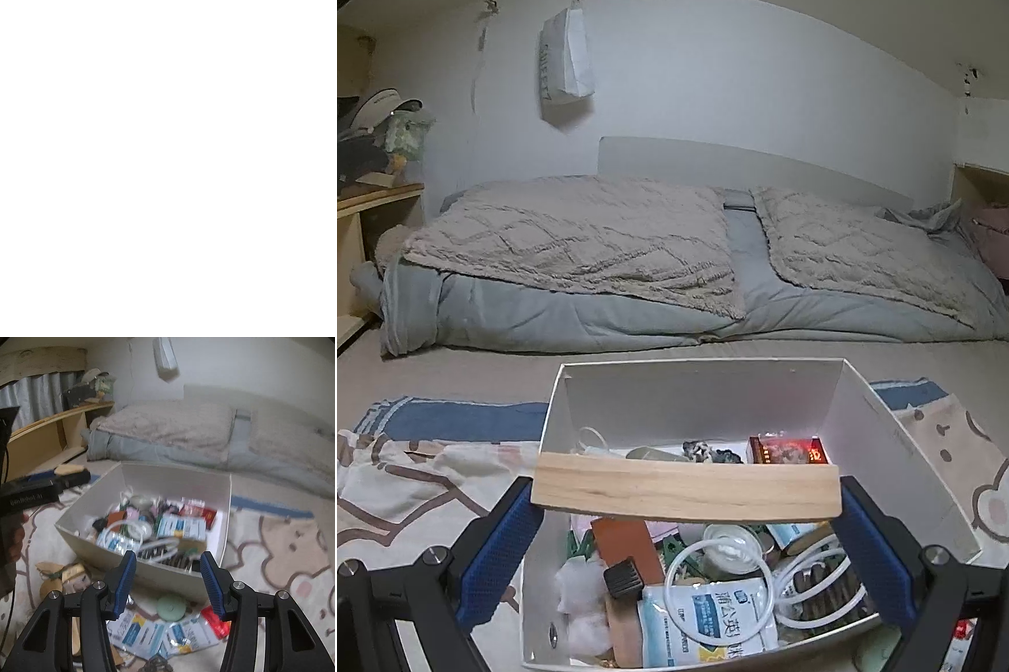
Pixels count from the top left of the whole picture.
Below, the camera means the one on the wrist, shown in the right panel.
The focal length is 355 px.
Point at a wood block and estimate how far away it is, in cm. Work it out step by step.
Location: (686, 485)
Endpoints: (685, 523), (687, 462)
Apparent size = sqrt((687 - 685)^2 + (523 - 462)^2) = 61 px
Actual size ≈ 1.8 cm
Distance from the camera = focal length * actual size / apparent size = 355 * 1.8 / 61 = 10.5 cm
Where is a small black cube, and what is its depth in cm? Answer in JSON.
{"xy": [622, 578], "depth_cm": 20.7}
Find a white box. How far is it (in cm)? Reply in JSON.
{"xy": [876, 413], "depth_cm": 31.7}
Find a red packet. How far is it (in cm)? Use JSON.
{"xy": [792, 451], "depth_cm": 34.8}
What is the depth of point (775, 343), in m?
0.715
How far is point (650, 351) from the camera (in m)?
0.641
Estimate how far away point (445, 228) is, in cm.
53.1
